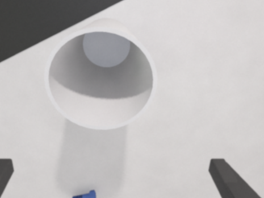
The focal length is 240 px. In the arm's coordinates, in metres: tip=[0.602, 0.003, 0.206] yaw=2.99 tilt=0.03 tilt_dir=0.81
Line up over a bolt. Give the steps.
Bolt: pixel (85, 196)
Going straight down, the gripper lands at: (115, 49)
Offset right in the picture ≈ -0.039 m
Offset up in the picture ≈ -0.216 m
Picture right, in the arm's axes = (cos(yaw), sin(yaw)) = (cos(2.99), sin(2.99)) = (-0.989, 0.151)
Picture up, in the arm's axes = (-sin(yaw), cos(yaw)) = (-0.151, -0.989)
Move = offset right × picture right + offset up × picture up = -0.039 × (-0.989, 0.151) + (-0.216) × (-0.151, -0.989) = (0.071, 0.208) m
Goal = tip + move = (0.602, 0.003) + (0.071, 0.208) = (0.673, 0.211) m
Distance to move = √(0.071² + 0.208²) = 0.220 m
Already lined up (within 0.02 m)? 0.220 ≥ 0.02, so no
